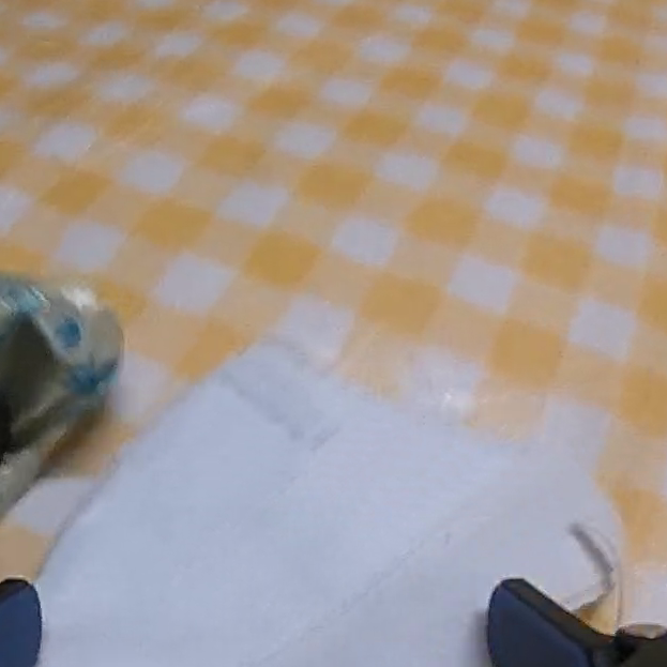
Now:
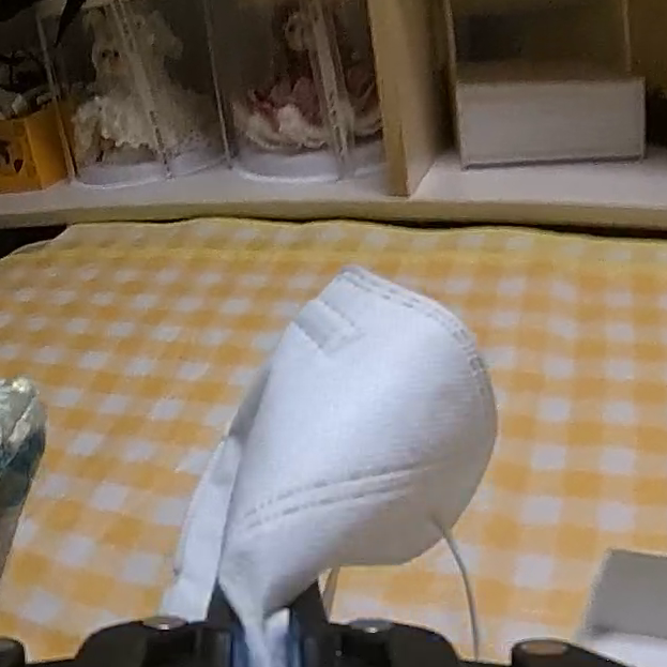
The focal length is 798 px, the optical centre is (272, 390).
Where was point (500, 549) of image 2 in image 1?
[665, 333]
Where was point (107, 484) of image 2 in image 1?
[68, 125]
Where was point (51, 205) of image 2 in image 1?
out of view
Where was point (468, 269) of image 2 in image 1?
out of view
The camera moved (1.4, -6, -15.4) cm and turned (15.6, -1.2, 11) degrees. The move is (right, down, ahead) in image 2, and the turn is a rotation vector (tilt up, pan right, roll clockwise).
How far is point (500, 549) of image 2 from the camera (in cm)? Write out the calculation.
In image 1: (665, 333)
Lens distortion: too large to triangulate
Estimated depth ≈ 37.6 cm
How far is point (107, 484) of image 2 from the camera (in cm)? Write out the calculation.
In image 1: (68, 125)
Lens distortion: too large to triangulate
Estimated depth ≈ 45.6 cm
